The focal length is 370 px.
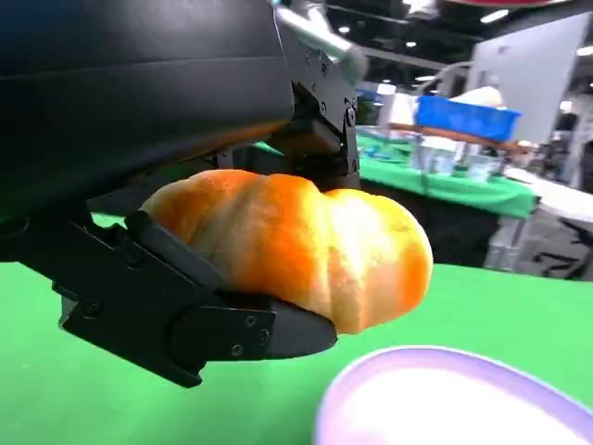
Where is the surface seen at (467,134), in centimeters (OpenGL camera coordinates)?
(41.1, 22.2, -90.1)

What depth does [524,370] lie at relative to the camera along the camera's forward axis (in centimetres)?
31.2

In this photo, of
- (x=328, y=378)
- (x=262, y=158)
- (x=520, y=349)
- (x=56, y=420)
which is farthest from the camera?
(x=262, y=158)

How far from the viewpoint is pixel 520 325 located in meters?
0.38

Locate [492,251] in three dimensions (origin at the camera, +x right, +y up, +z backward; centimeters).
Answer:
(45.7, -6.7, -86.9)

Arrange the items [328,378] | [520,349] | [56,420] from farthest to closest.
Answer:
[520,349] > [328,378] > [56,420]

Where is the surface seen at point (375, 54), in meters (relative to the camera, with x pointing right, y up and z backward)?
(0.915, 2.103, -4.483)

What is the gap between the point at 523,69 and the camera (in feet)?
3.81

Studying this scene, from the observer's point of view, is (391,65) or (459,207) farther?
(391,65)

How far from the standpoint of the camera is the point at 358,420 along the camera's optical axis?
8.59 inches

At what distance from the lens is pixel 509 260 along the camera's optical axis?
876 millimetres

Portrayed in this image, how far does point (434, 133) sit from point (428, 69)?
417.8 cm

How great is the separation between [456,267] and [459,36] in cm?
483.3

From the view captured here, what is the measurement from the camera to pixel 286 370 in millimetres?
268

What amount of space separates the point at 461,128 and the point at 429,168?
0.16 meters

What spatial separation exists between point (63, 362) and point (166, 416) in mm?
85

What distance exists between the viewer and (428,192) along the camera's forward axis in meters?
0.81

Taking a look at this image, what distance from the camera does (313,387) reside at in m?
0.26

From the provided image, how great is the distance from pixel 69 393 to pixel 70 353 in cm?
3.8

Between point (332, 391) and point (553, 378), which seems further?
point (553, 378)

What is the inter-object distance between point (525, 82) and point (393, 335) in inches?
45.91

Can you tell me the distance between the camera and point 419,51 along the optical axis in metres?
4.45

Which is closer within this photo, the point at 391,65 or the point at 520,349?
the point at 520,349
